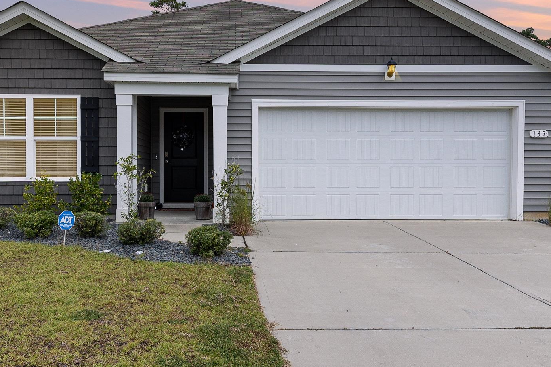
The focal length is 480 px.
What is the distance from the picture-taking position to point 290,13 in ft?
41.5

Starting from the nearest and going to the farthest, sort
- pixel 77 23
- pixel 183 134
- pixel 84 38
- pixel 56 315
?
1. pixel 56 315
2. pixel 84 38
3. pixel 183 134
4. pixel 77 23

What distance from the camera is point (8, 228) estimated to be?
7.15 meters

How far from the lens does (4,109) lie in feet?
27.2

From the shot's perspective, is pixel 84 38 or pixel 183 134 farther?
pixel 183 134

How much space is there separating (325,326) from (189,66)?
5698 millimetres

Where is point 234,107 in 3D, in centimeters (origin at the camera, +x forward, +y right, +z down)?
(862, -75, -137)

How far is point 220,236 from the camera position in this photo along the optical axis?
232 inches

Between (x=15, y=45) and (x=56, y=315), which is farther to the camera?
(x=15, y=45)

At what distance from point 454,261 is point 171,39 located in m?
7.06

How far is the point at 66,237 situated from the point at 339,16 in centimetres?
599

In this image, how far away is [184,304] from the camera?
411cm

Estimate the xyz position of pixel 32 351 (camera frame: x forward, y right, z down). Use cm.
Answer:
(306, -157, 109)

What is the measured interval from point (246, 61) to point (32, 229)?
14.9 ft

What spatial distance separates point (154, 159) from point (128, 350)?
25.3 feet

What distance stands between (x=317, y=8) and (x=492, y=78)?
138 inches

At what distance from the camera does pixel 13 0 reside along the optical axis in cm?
869

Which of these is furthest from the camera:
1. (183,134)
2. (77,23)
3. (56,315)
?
(77,23)

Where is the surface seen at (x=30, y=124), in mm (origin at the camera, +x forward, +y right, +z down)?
(8360, -4433, -1058)

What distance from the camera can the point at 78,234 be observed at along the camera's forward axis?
265 inches

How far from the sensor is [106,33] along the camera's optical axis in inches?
405

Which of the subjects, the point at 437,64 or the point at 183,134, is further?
the point at 183,134

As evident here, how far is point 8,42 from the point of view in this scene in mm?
8207
